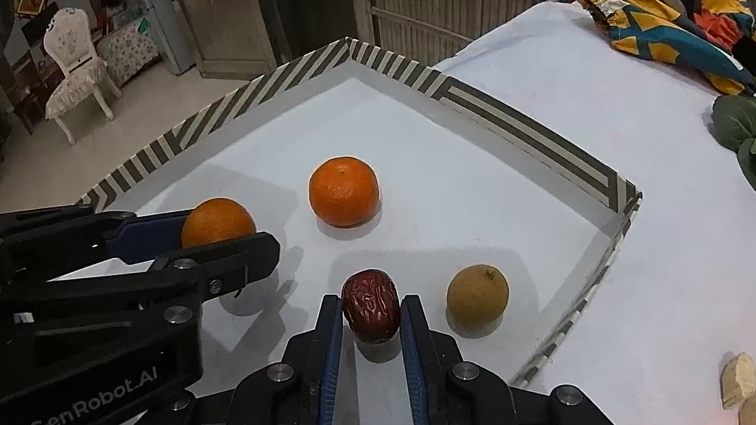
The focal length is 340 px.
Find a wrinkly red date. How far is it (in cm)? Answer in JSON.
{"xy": [371, 313], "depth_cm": 11.7}
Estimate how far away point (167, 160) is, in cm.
19.9
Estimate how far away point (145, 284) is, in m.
0.075
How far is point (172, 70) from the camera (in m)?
2.197
